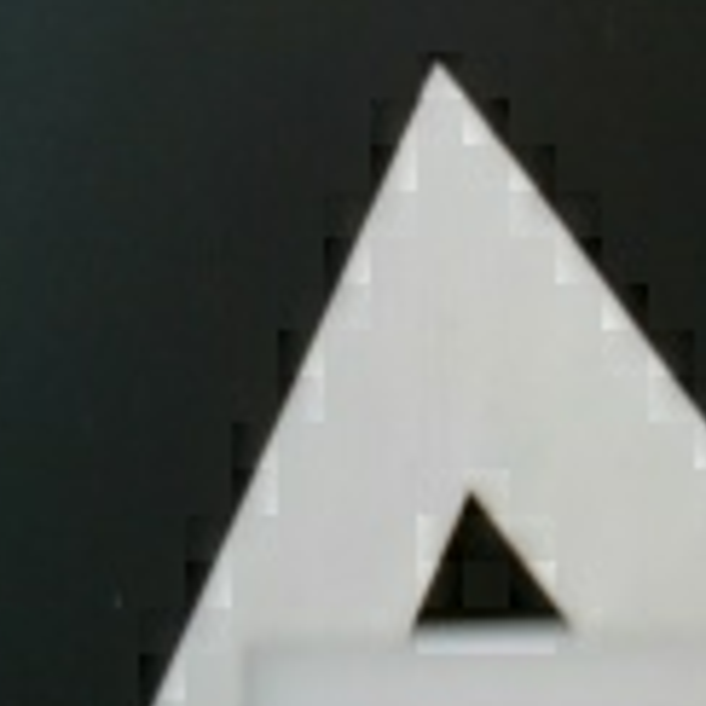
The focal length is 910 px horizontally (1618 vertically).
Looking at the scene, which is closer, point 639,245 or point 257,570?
point 257,570

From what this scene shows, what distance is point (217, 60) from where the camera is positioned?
138 millimetres

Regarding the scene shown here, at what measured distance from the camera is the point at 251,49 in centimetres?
13.8

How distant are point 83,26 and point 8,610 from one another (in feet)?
0.158

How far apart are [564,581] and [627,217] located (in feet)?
0.142

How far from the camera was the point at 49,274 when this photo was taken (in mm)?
138

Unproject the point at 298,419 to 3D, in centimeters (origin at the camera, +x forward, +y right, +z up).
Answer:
(10.8, -0.6, -0.4)

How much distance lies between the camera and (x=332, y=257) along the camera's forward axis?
136 mm

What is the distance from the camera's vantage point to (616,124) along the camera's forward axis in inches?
5.33

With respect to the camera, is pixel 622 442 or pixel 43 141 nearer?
pixel 622 442

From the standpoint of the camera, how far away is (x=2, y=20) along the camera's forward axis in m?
0.140

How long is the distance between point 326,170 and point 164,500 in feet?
0.117

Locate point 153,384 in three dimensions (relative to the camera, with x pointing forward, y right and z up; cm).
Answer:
(13.7, -2.9, -0.3)

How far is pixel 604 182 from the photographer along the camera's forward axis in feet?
0.444

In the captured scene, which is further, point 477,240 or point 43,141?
point 43,141

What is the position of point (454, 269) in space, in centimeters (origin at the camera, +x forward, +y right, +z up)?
(10.8, 1.2, 0.6)

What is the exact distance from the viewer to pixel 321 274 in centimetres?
13.6

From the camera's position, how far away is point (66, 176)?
13.9 centimetres

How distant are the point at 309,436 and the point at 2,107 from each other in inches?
2.36
